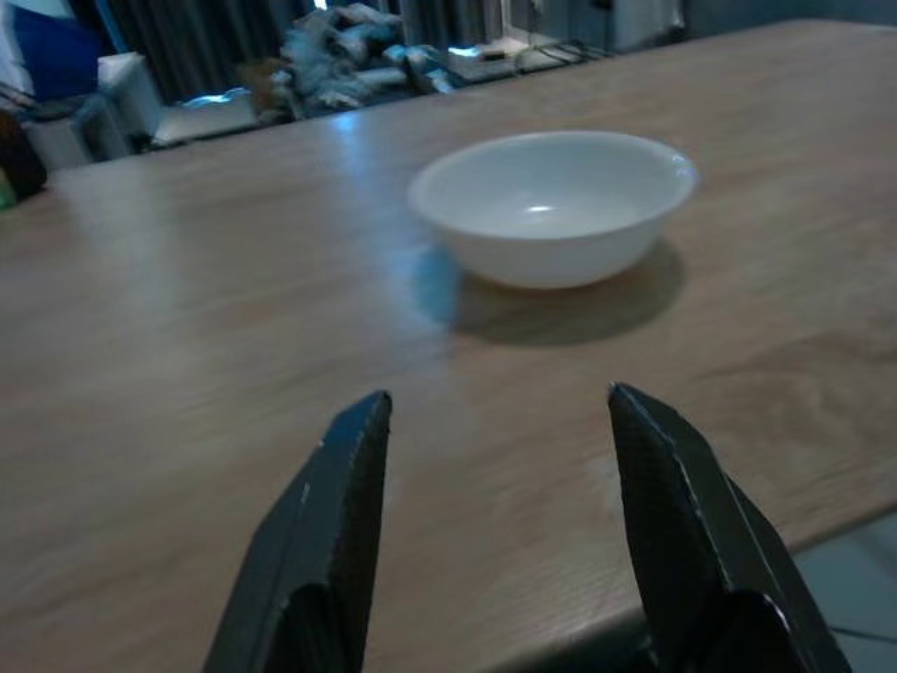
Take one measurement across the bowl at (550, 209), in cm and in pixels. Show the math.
Real size ~ 12.8 cm
Opposite edges: (412, 209), (677, 209)
Apparent size = 677 - 412 = 265 px
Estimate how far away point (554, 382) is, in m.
0.237
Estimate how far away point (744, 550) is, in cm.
7.0
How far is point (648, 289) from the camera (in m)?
0.286
